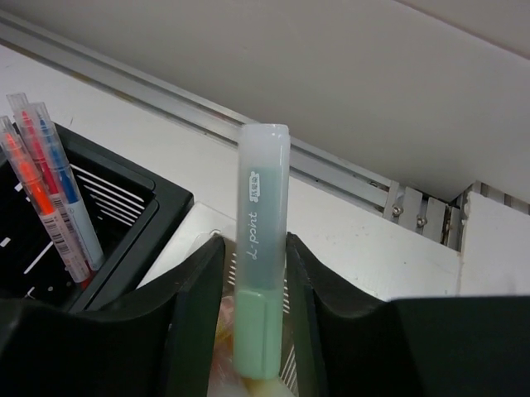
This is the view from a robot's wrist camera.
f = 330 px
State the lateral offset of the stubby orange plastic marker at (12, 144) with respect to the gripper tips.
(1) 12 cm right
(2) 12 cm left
2
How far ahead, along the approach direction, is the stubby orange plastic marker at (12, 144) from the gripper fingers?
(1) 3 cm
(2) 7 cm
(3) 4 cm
3
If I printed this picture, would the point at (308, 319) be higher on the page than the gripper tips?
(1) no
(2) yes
1
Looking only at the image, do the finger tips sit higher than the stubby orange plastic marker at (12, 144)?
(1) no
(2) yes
1
